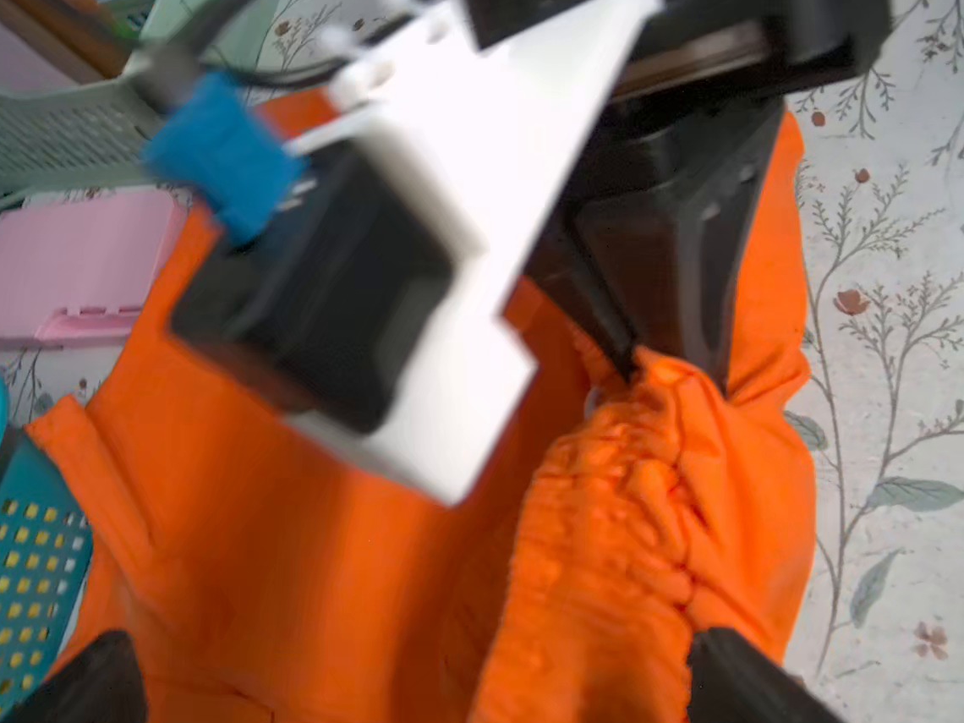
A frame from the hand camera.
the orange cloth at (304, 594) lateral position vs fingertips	Left by 5 centimeters.
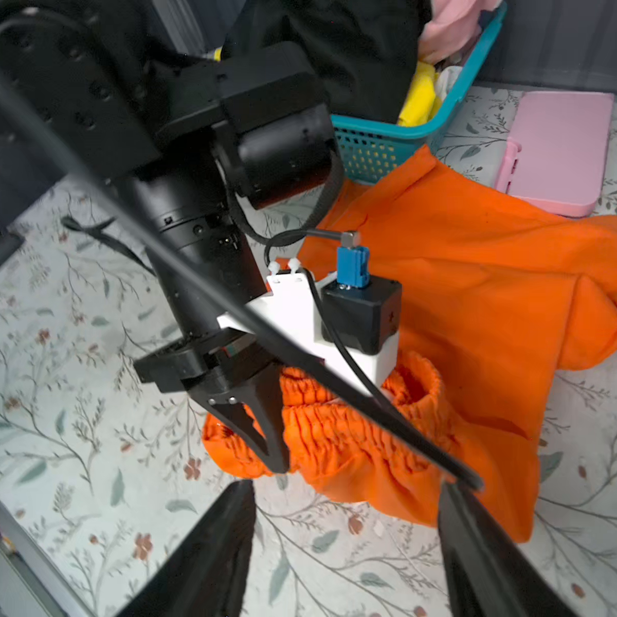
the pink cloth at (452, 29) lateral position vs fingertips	Right by 10 centimeters.
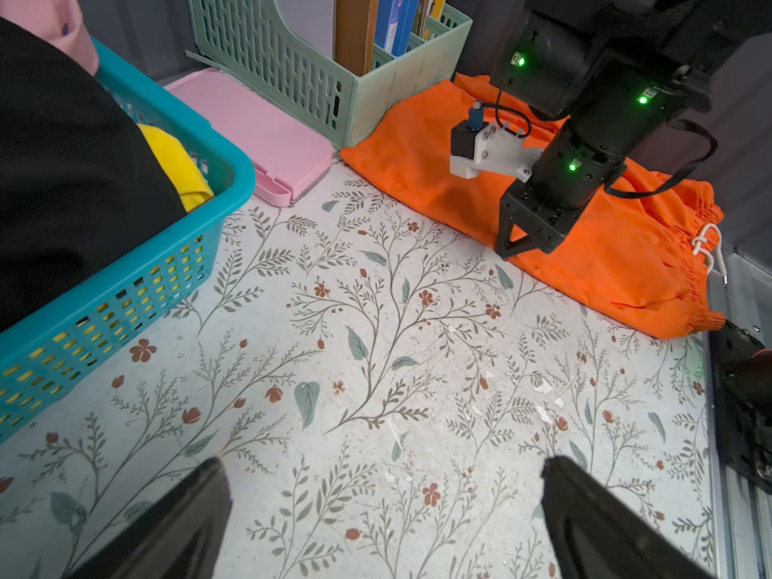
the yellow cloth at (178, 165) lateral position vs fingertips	Left by 13 centimeters.
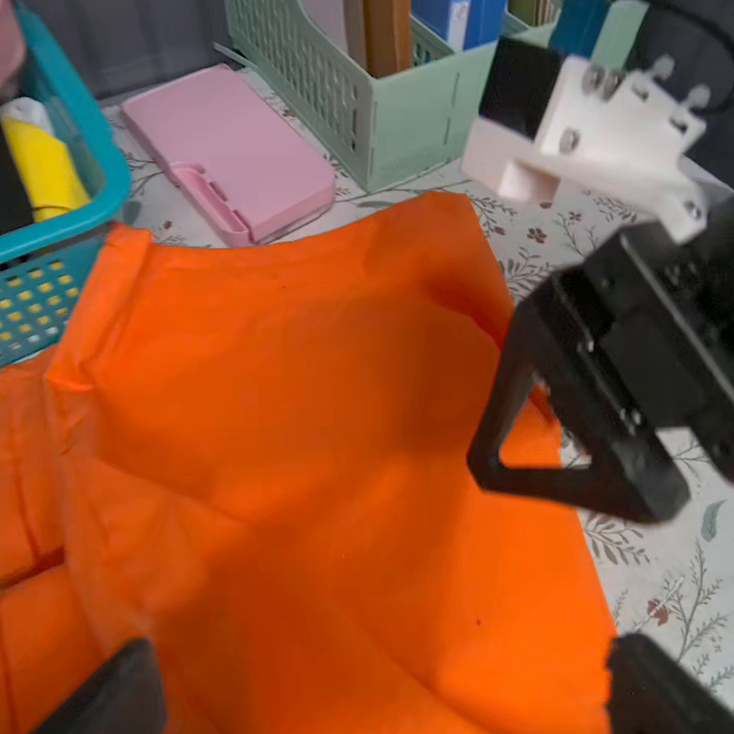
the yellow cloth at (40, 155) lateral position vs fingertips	Left by 18 centimeters.
